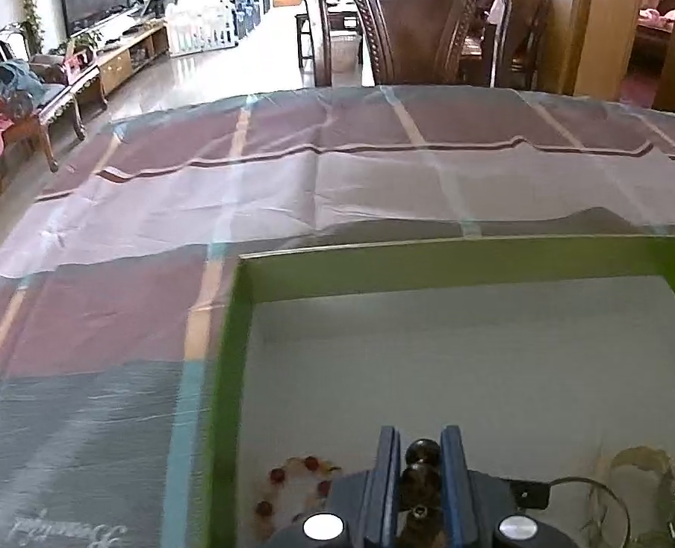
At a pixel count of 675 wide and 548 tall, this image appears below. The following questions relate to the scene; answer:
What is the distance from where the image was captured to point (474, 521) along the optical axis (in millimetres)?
75

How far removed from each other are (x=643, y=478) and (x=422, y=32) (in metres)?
0.908

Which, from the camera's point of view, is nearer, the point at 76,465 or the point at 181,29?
the point at 76,465

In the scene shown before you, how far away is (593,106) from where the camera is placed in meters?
0.601

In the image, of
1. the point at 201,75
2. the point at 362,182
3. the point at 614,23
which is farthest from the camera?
the point at 201,75

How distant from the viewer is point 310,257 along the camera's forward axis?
0.246 meters

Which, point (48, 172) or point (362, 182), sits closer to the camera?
point (362, 182)

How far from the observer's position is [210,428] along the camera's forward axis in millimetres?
167

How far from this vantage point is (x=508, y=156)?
469mm

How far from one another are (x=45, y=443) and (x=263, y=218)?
0.839 feet

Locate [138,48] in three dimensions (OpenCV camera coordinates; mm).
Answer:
(-2005, -2192, 3791)

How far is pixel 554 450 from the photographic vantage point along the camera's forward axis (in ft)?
0.703

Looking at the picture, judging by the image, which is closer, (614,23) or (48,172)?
(614,23)

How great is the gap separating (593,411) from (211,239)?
1.049 feet

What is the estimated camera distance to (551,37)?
2.001m

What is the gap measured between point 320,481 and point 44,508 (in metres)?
0.177

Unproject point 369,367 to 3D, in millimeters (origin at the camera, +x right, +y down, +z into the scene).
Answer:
(18, 55, 268)

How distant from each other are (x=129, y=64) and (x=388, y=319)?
4322mm

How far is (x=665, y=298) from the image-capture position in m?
0.254

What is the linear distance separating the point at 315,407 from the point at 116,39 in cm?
463.3

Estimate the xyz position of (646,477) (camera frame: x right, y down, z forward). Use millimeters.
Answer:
(155, 102, 178)

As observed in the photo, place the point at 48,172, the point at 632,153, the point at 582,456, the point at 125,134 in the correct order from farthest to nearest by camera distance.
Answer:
1. the point at 48,172
2. the point at 125,134
3. the point at 632,153
4. the point at 582,456

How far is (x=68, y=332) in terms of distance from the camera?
1.041ft
